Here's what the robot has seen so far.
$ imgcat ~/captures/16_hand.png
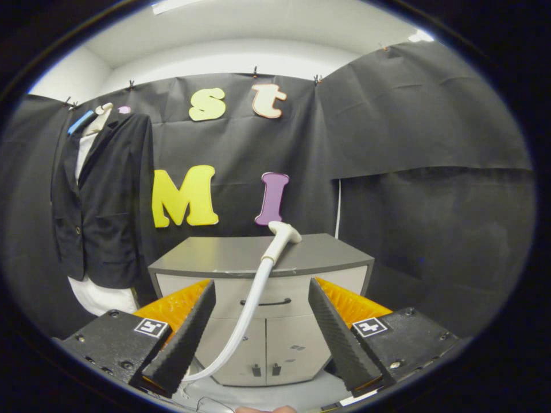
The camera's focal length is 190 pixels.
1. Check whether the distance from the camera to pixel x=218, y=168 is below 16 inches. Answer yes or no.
no
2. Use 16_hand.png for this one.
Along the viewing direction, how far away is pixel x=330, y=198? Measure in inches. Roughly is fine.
35
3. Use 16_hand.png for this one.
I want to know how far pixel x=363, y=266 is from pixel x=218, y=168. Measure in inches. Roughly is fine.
30
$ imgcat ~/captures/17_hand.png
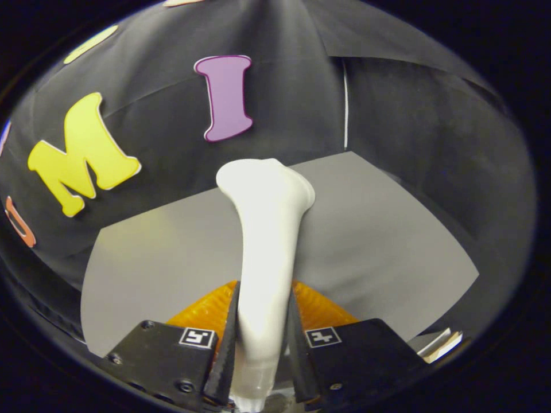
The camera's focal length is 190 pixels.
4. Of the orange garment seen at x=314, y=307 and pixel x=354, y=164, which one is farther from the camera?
pixel x=354, y=164
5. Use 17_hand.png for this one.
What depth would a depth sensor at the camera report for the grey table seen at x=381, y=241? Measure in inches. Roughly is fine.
6
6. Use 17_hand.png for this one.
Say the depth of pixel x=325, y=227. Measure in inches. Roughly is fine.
7
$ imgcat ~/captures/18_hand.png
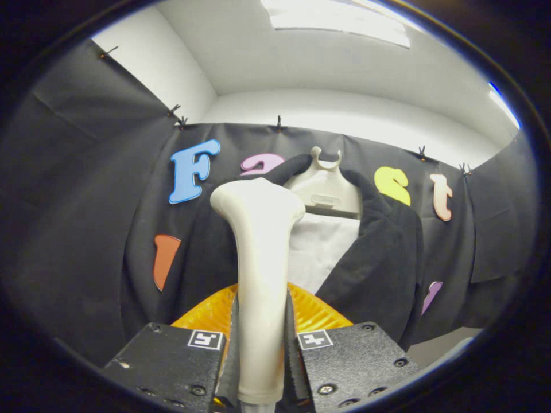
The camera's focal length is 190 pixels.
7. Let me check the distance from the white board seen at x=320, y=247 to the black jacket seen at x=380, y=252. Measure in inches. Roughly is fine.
3
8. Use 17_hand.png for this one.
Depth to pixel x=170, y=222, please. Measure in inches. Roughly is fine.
9
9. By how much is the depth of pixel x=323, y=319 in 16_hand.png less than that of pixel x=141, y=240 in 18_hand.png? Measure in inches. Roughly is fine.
20
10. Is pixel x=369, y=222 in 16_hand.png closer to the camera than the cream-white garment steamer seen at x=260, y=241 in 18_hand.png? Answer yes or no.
no
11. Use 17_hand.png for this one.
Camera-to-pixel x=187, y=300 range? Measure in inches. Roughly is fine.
5
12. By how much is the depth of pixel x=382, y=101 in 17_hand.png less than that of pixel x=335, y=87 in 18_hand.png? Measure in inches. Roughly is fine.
44
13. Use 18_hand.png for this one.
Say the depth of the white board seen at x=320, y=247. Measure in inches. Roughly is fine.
9
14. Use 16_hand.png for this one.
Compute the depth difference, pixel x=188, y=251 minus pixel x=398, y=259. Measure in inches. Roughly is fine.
-4
